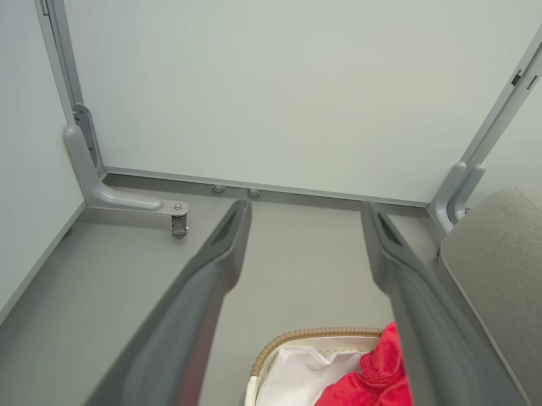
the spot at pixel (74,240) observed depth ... 22 inches
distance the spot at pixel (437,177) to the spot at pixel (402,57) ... 14 inches
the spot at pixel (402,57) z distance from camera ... 22 inches
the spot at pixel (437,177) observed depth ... 30 inches
